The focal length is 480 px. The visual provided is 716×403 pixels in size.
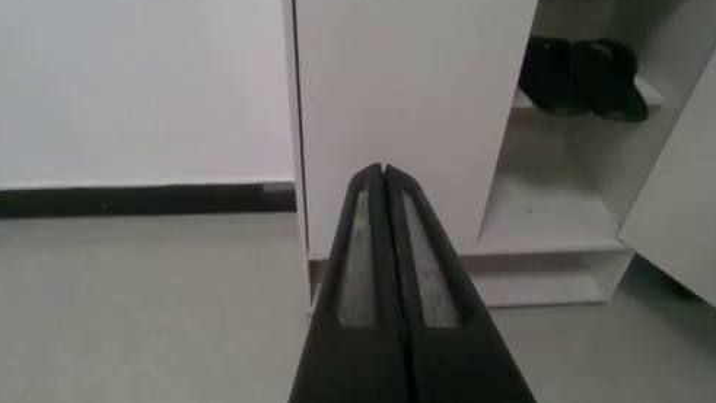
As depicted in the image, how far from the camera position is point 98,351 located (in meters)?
0.761

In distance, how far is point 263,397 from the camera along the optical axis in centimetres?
72.0

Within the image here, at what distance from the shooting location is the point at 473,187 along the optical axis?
679mm

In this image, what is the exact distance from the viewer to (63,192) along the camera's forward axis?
3.050ft

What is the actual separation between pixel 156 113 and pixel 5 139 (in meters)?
0.295

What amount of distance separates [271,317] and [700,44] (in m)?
0.747

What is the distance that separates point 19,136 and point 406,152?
736 millimetres

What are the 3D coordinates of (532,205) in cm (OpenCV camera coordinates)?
(30.9, 0.7, 85.2)

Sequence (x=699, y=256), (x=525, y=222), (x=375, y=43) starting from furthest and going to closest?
(x=525, y=222) → (x=699, y=256) → (x=375, y=43)

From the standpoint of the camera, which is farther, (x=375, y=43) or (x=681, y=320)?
(x=681, y=320)

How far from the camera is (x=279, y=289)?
0.857 m

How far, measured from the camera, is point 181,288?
2.788 feet

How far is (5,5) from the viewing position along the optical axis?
2.373ft

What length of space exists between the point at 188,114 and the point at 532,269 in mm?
702

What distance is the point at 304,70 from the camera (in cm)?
52.3

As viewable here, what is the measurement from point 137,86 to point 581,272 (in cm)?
87.6

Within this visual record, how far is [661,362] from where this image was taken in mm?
803

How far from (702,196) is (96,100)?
3.176 feet

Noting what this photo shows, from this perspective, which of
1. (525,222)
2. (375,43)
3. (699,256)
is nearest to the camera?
(375,43)

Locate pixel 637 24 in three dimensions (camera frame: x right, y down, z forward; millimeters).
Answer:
(436, -276, 748)

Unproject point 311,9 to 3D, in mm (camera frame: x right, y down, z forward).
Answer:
(-48, -195, 484)

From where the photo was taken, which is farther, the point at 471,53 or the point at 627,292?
the point at 627,292
